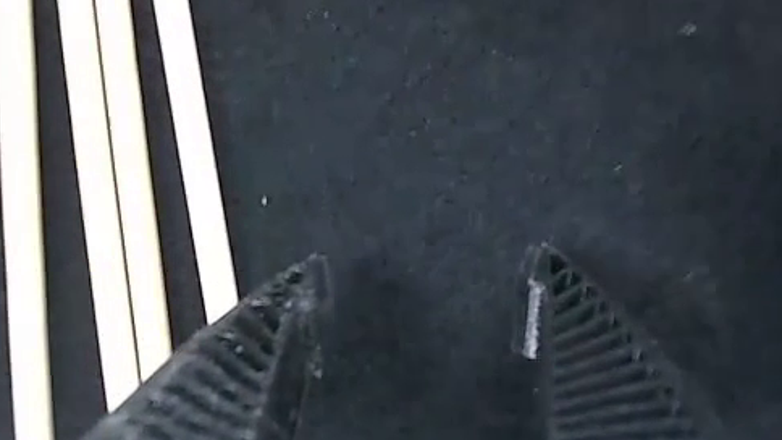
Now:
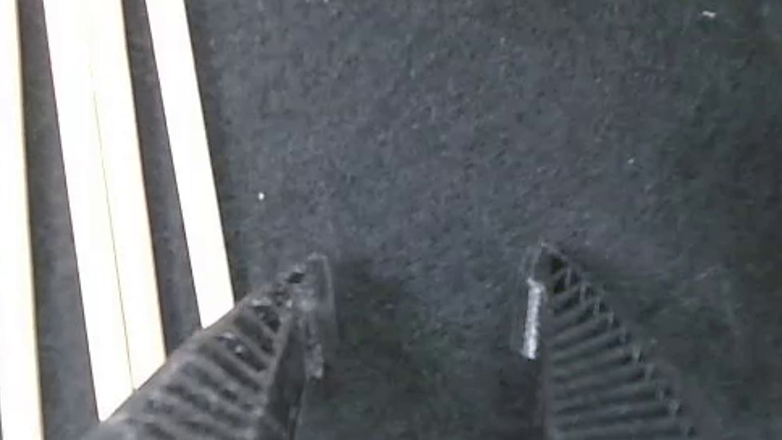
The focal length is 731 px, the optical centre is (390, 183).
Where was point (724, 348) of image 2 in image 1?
[710, 347]
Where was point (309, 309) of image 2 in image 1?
[308, 310]
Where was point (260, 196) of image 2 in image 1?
[264, 200]
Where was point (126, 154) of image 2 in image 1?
[137, 160]
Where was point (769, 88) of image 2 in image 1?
[748, 97]
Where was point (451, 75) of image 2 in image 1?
[446, 85]
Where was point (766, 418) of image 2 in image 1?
[752, 416]
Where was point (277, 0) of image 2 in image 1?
[280, 15]
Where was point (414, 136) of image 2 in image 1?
[410, 144]
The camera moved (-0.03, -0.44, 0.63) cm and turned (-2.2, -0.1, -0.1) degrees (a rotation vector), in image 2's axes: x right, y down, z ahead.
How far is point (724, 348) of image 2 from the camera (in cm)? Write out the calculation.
In image 1: (710, 347)
Lens distortion: small
Without the rotation = (710, 347) rotated by (2.2, 0.1, 0.1) degrees = (709, 318)
Shift in y = 318 - 348 = -30 px
Pixels from centre = 318 - 183 = 135 px
Depth = (focal length * move down - pixels from centre * move ahead) / shift = (731 * (-0.44) - 135 * 0.63) / (-30) = (-321.64 - 85.05) / (-30) = -406.69 / (-30) = 13.6 cm
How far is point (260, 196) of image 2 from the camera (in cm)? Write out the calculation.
In image 1: (264, 200)
Lens distortion: small
Without the rotation = (264, 200) rotated by (2.2, 0.1, 0.1) degrees = (265, 172)
Shift in y = 172 - 196 = -24 px
Pixels from centre = 172 - 183 = -11 px
Depth = (focal length * move down - pixels from centre * move ahead) / shift = (731 * (-0.44) - (-11) * 0.63) / (-24) = (-321.64 - (-6.93)) / (-24) = -314.71 / (-24) = 13.1 cm
